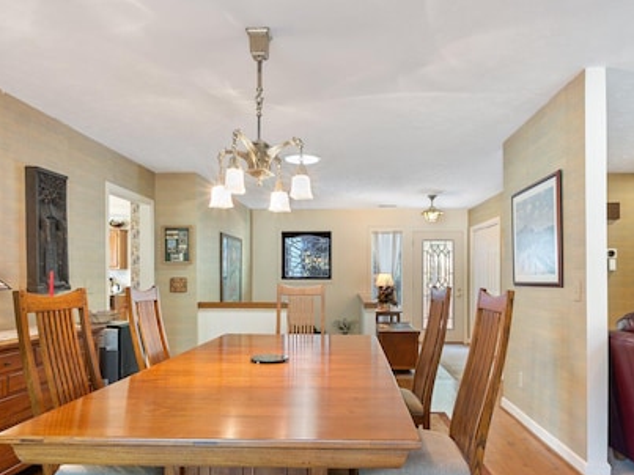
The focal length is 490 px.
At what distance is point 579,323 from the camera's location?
8.96ft

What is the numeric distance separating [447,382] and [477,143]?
251 cm

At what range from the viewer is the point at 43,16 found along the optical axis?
232cm

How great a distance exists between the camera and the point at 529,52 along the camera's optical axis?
255 cm

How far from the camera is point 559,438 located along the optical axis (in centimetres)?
296

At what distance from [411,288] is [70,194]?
18.2 ft

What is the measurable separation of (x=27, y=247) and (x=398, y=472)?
2.91 metres

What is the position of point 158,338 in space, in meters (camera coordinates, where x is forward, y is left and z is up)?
(2.79, 0.90, -0.58)

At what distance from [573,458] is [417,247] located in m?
5.55

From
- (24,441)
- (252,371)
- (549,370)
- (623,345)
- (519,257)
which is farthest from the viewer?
(519,257)

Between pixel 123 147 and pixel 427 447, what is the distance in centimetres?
384

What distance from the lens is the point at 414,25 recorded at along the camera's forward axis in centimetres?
232

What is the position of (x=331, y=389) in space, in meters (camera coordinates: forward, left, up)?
(1.73, -0.05, -0.55)

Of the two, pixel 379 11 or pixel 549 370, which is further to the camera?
pixel 549 370

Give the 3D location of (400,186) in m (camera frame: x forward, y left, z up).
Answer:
(6.19, -1.08, 0.64)

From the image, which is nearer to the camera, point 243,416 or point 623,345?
point 243,416

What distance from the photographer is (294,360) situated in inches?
91.4

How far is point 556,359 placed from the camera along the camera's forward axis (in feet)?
10.0

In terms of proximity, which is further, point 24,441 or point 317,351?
point 317,351

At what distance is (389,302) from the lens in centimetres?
634

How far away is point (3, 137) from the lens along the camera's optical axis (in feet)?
10.6

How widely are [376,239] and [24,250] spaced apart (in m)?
5.68

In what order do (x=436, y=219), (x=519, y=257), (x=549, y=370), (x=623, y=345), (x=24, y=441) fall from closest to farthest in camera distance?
(x=24, y=441), (x=623, y=345), (x=549, y=370), (x=519, y=257), (x=436, y=219)
